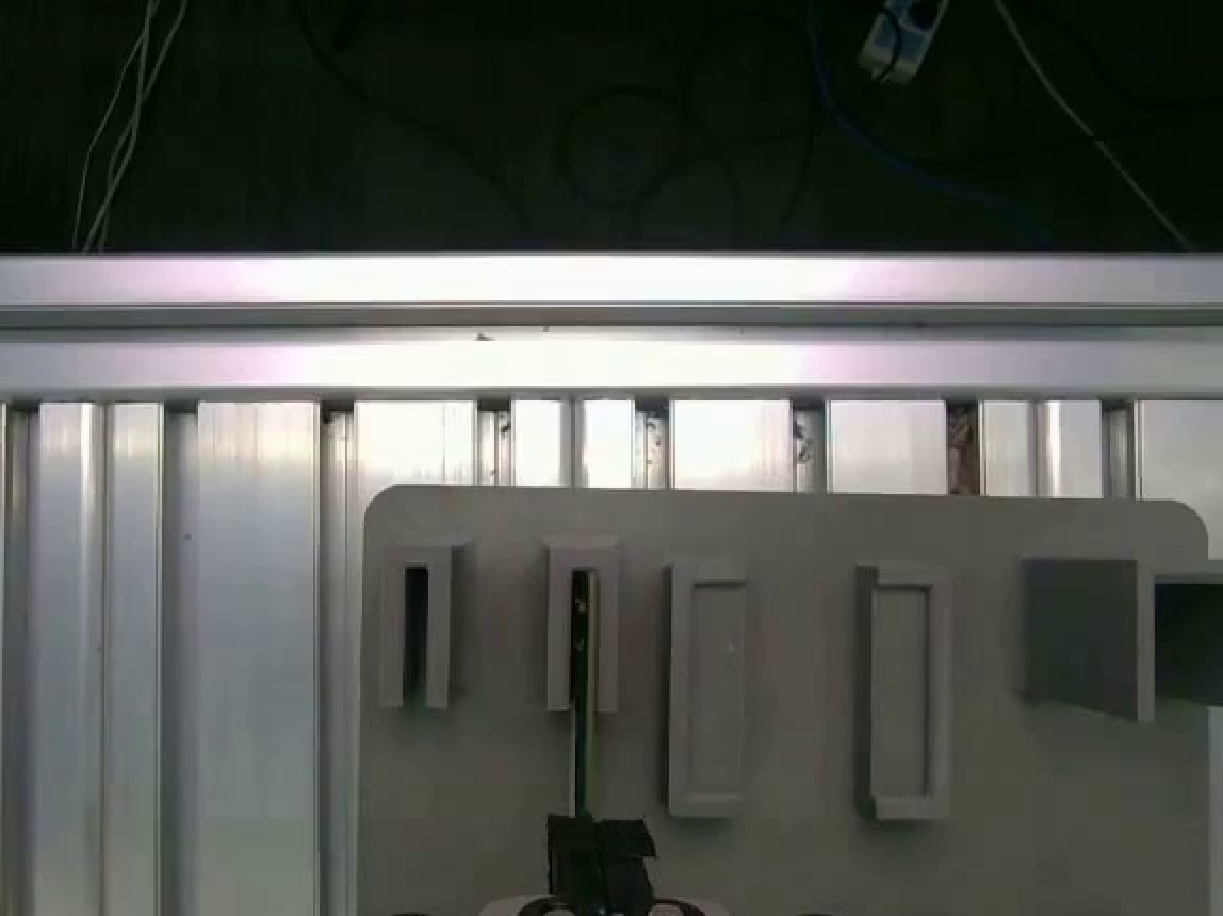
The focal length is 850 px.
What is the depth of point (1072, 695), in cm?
18.8
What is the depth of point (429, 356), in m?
0.215
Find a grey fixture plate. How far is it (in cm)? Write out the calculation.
Pixel: (1064, 846)
Edge pixels: (360, 735), (1206, 753)
Apparent span = √((1206 - 360)² + (753 - 735)²) = 846 px
Real span ≈ 20.7 cm
Depth = focal length · real span / apparent span = 850 · 20.7 / 846 = 20.8 cm
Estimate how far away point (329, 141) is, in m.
1.058
